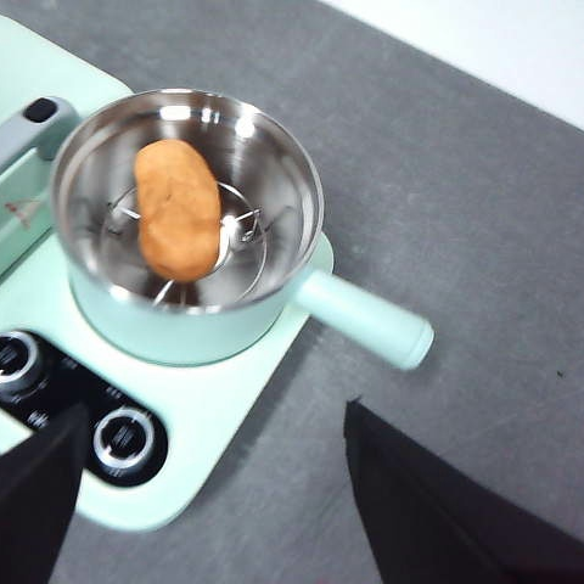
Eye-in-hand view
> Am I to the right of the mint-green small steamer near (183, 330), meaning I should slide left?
yep
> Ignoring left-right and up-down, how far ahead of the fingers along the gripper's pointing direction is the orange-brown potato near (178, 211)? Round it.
The orange-brown potato near (178, 211) is 20 centimetres ahead.
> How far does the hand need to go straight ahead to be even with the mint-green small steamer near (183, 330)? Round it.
17 centimetres or so.
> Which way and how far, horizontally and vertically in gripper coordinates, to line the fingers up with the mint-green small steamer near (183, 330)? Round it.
Move the gripper 2 centimetres left and 6 centimetres down.
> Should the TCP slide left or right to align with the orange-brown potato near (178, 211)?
It's left for the orange-brown potato near (178, 211).
